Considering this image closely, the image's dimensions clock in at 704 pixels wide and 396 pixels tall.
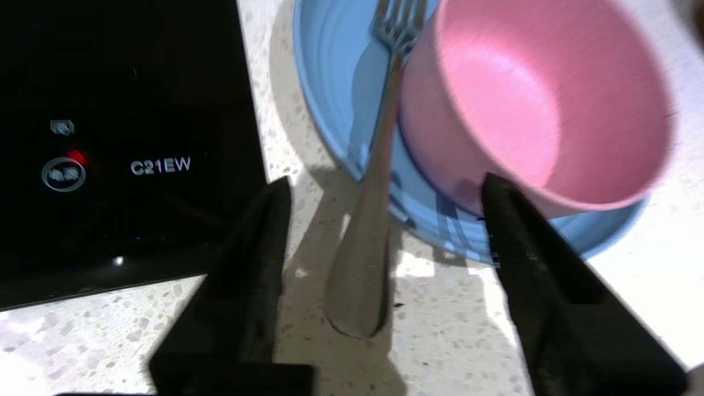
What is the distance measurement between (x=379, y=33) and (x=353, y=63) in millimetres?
23

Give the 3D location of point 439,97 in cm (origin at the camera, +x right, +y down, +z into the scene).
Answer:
(3.2, -3.7, 13.8)

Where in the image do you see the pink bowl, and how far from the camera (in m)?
(534,102), 0.208 m

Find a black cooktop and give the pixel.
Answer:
(108,137)

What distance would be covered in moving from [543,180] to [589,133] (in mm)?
34

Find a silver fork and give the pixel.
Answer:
(380, 165)

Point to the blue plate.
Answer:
[338,96]

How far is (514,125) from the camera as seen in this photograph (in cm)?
20.1

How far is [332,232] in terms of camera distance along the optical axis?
0.535 feet

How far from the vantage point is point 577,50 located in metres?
0.194

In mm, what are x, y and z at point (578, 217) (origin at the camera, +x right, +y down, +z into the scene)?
(111, 10, 183)

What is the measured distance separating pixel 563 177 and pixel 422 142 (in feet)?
0.281

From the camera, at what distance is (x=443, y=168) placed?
0.506 feet

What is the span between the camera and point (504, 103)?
8.01 inches

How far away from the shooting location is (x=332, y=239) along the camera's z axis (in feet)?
0.532

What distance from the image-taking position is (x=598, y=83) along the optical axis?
19.2 centimetres

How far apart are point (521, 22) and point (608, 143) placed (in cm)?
7.6

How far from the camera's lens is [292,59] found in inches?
7.39
